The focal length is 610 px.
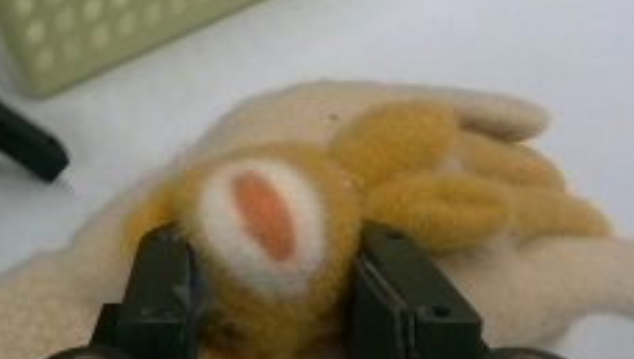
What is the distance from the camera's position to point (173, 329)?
72 mm

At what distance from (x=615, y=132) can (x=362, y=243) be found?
0.23 meters

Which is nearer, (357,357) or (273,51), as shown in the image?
(357,357)

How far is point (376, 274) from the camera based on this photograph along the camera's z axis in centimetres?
9.0

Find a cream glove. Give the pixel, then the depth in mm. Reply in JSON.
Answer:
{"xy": [26, 318], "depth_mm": 117}

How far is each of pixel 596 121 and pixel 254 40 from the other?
0.543 feet

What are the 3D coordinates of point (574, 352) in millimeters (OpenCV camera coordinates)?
(86, 59, 216)

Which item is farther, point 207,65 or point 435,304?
point 207,65

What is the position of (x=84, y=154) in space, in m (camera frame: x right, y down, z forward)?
(-0.107, -0.012, 0.269)

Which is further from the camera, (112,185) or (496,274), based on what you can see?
(112,185)

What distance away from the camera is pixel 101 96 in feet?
0.97

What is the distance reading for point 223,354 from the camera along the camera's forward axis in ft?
0.32

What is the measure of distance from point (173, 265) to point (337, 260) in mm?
26

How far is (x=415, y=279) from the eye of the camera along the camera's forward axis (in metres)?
0.09

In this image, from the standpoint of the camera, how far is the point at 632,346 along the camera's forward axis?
220 mm

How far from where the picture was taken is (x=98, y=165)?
0.869 ft

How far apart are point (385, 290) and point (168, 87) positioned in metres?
0.24

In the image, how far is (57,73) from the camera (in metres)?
0.29
